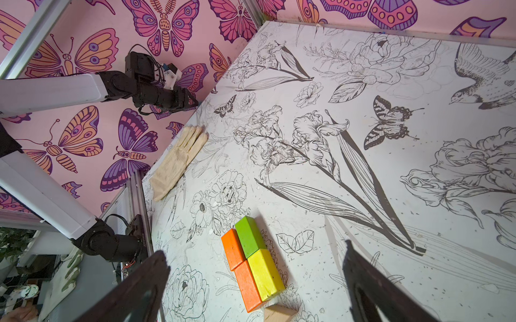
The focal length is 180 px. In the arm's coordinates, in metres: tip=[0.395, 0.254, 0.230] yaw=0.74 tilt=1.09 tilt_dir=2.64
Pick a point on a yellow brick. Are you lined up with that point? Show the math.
Yellow brick: at (266, 274)
Going straight down, the gripper lands at: (336, 269)
Error right in the picture ≈ -0.096 m
Error up in the picture ≈ -0.006 m
Picture right, in the arm's axes = (cos(yaw), sin(yaw)) = (cos(0.74), sin(0.74)) = (0.738, 0.674)
Picture up, in the arm's axes = (-sin(yaw), cos(yaw)) = (-0.674, 0.738)
Move = error right * picture right + error up * picture up = -0.096 * (0.738, 0.674) + (-0.006) * (-0.674, 0.738) = (-0.067, -0.069) m
Target = tip + move = (0.395, 0.254) + (-0.067, -0.069) = (0.328, 0.185) m
Length of the move = sqrt((-0.067)^2 + (-0.069)^2) = 0.096 m
Lined up (within 0.02 m)? 0.096 >= 0.02, so no
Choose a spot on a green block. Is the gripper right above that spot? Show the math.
Green block: at (250, 236)
Going straight down, the gripper lands at: (336, 269)
Error right in the picture ≈ -0.126 m
Error up in the picture ≈ 0.046 m
Picture right, in the arm's axes = (cos(yaw), sin(yaw)) = (cos(0.74), sin(0.74)) = (0.738, 0.674)
Picture up, in the arm's axes = (-sin(yaw), cos(yaw)) = (-0.674, 0.738)
Move = error right * picture right + error up * picture up = -0.126 * (0.738, 0.674) + 0.046 * (-0.674, 0.738) = (-0.124, -0.051) m
Target = tip + move = (0.395, 0.254) + (-0.124, -0.051) = (0.271, 0.203) m
Length of the move = sqrt((-0.124)^2 + (-0.051)^2) = 0.134 m
Lined up (within 0.02 m)? 0.134 >= 0.02, so no
